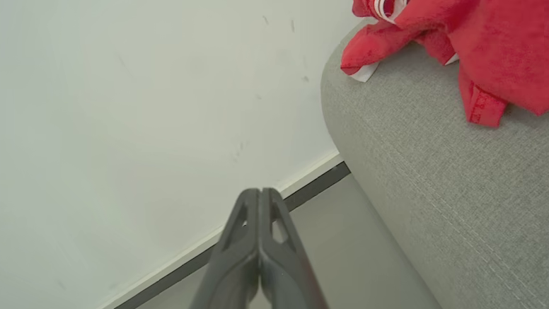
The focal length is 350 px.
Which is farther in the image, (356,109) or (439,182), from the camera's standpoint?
(356,109)

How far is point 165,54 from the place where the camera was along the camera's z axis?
595mm

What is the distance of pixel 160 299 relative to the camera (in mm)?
857

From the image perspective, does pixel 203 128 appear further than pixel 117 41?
Yes

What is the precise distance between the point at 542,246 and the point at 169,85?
57.9 centimetres

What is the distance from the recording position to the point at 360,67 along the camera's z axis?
366 millimetres

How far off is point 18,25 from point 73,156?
23.7cm

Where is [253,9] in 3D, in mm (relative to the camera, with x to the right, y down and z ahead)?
(-35, -234, 583)

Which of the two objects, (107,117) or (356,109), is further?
(107,117)

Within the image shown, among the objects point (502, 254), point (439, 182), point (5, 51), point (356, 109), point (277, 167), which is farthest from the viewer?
point (277, 167)

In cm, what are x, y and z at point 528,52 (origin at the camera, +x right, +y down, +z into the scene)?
(14.3, -5.8, 19.8)

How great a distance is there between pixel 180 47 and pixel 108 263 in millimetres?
544

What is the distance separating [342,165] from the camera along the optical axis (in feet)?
2.439

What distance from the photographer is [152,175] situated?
70.2cm

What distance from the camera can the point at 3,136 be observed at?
2.022ft

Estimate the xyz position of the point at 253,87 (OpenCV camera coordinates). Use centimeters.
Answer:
(-4.0, -12.1, 64.6)

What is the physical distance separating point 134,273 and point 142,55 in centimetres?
53.5

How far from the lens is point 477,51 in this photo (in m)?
0.220

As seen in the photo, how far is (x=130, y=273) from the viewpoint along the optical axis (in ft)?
2.713

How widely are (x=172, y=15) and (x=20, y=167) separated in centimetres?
41.7

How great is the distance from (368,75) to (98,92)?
472 mm

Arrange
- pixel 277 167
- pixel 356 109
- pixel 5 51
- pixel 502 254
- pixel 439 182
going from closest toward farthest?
1. pixel 502 254
2. pixel 439 182
3. pixel 356 109
4. pixel 5 51
5. pixel 277 167

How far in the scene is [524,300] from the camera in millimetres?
178
